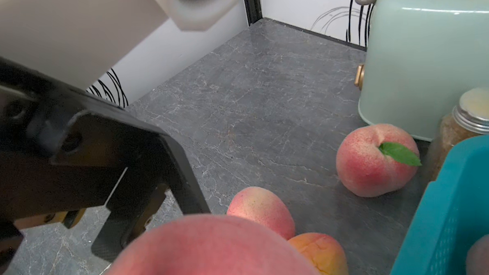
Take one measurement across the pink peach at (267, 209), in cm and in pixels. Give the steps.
True size: about 6.7 cm
Opposite edges: (234, 196), (294, 221)
Size in the image = sqrt((294 - 234)^2 + (221 - 196)^2) = 65 px
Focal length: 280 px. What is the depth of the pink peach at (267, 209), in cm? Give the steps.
Distance from the camera = focal length * true size / size in the image = 280 * 6.7 / 65 = 28.9 cm
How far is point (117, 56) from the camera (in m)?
0.102
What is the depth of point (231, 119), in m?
0.486
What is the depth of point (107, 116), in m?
0.098
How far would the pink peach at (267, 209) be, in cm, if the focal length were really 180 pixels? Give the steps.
Distance from the camera = focal length * true size / size in the image = 180 * 6.7 / 65 = 18.6 cm
